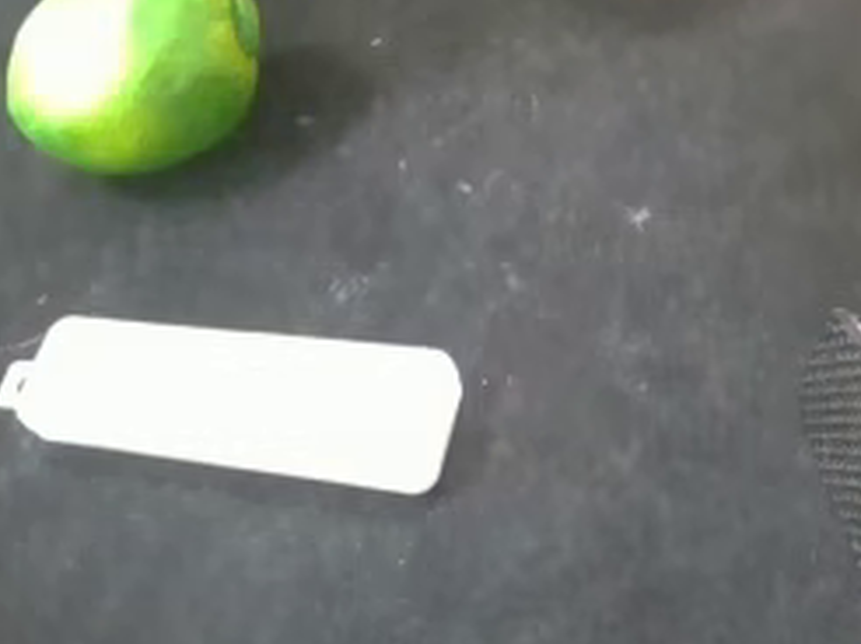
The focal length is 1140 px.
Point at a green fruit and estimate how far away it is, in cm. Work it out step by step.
Location: (131, 75)
Endpoints: (12, 63), (257, 63)
Size in the image = 257 − 12 = 245 px
Real size ≈ 7.5 cm
Depth = focal length × real size / size in the image = 1140 × 7.5 / 245 = 34.9 cm
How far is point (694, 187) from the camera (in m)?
0.305
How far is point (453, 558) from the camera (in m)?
0.276
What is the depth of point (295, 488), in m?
0.300
